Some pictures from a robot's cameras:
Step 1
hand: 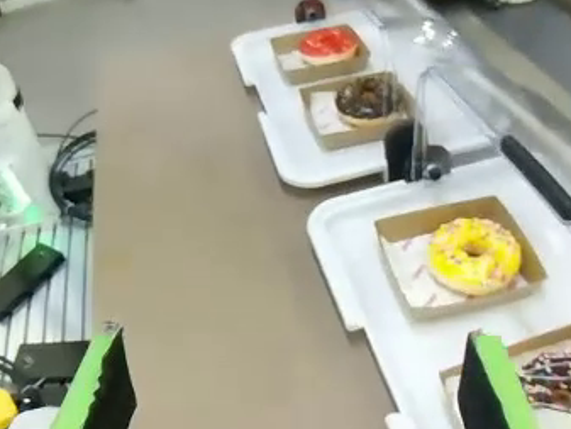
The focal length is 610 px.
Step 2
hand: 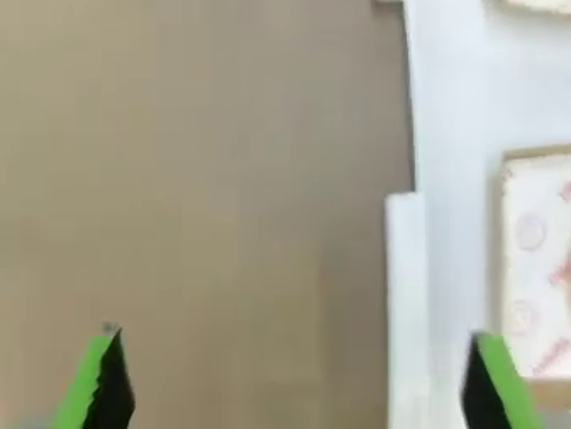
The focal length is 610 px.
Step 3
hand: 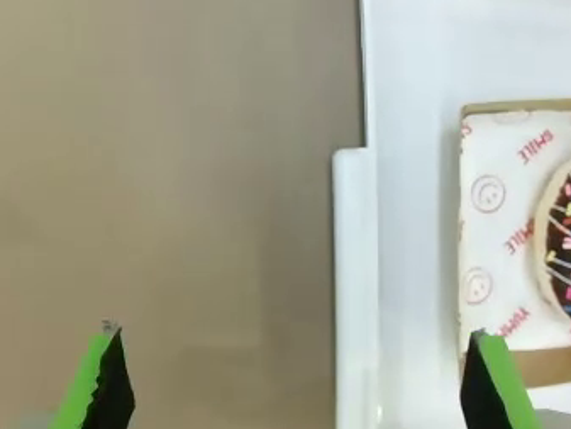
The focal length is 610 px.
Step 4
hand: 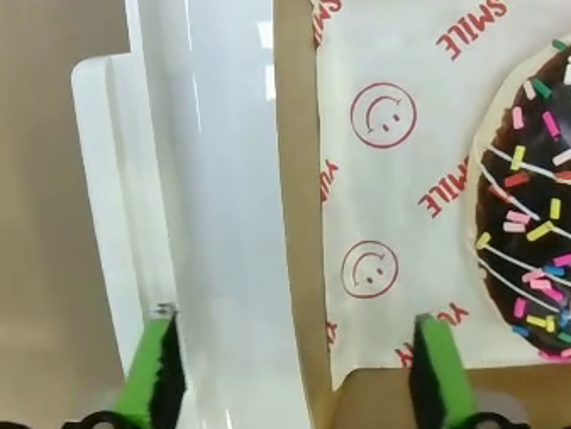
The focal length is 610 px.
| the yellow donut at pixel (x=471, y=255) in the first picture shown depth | 61 centimetres |
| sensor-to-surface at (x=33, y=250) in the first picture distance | 93 centimetres |
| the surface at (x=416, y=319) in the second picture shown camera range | 29 centimetres |
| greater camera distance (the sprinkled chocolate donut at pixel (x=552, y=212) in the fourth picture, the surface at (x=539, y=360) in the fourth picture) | the surface at (x=539, y=360) in the fourth picture |
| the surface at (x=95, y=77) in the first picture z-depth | 287 centimetres |
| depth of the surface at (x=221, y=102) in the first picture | 94 centimetres |
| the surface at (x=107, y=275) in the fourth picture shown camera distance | 16 centimetres |
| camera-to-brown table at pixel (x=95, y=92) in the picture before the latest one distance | 28 centimetres |
